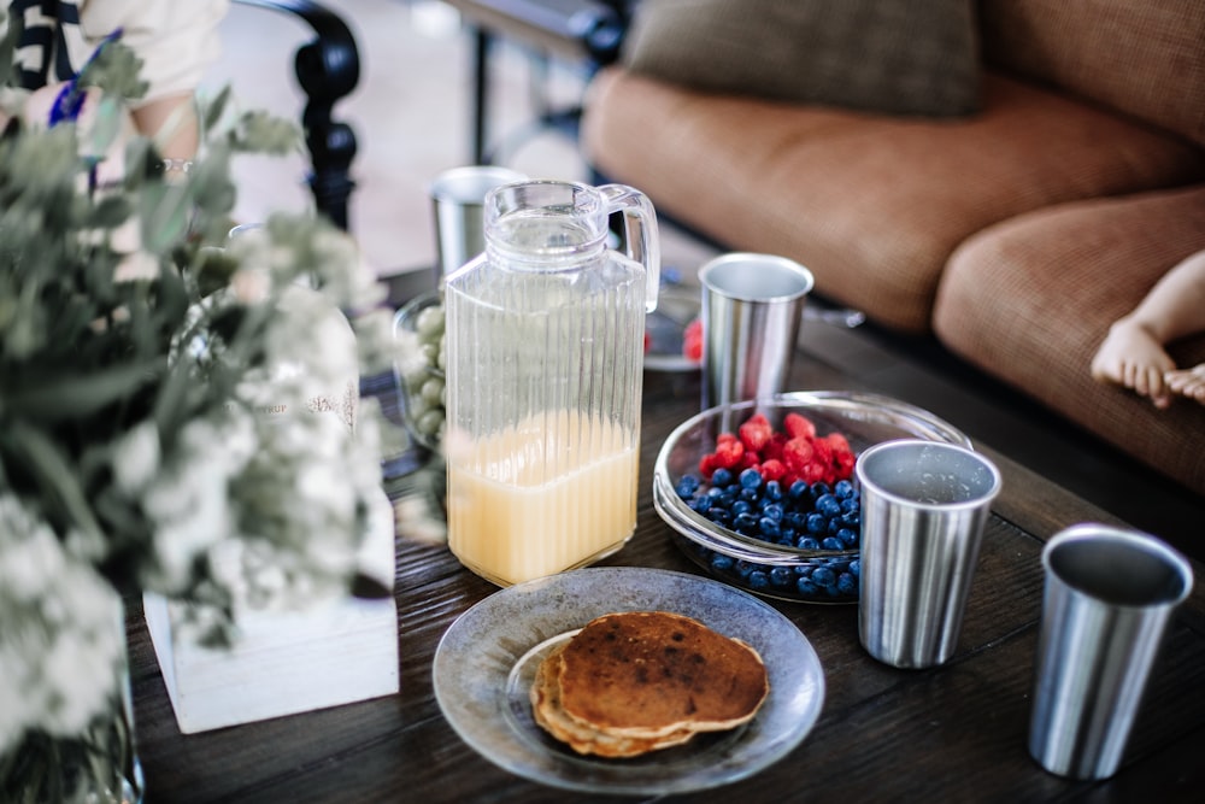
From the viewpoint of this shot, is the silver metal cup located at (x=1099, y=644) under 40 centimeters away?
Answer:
no
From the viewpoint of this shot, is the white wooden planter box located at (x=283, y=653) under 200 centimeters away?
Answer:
yes
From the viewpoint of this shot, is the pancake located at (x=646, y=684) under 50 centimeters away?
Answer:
no
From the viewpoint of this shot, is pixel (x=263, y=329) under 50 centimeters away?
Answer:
no
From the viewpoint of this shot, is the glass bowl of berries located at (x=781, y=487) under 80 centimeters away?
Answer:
no
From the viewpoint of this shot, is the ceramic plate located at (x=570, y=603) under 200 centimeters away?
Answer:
yes
